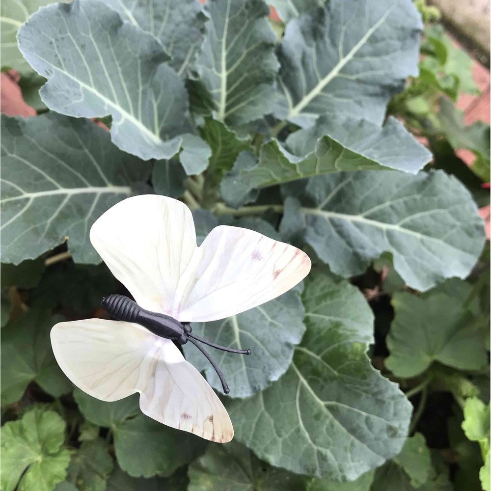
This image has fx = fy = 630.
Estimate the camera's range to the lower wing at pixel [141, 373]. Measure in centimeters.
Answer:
The depth of the lower wing at pixel [141, 373] is 16.6 centimeters.
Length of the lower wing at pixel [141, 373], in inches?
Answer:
Physically, the lower wing at pixel [141, 373] is about 2.1 inches in length.
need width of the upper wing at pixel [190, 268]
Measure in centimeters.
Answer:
A grasp on the upper wing at pixel [190, 268] requires a jaw opening of about 2.9 centimeters.
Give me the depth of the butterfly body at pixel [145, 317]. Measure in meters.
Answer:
The butterfly body at pixel [145, 317] has a depth from the camera of 0.159 meters.
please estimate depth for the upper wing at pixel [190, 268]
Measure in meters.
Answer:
In camera coordinates, the upper wing at pixel [190, 268] has a depth of 0.168 meters.
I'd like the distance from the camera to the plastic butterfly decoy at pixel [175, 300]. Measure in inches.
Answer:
The plastic butterfly decoy at pixel [175, 300] is at a depth of 6.5 inches.
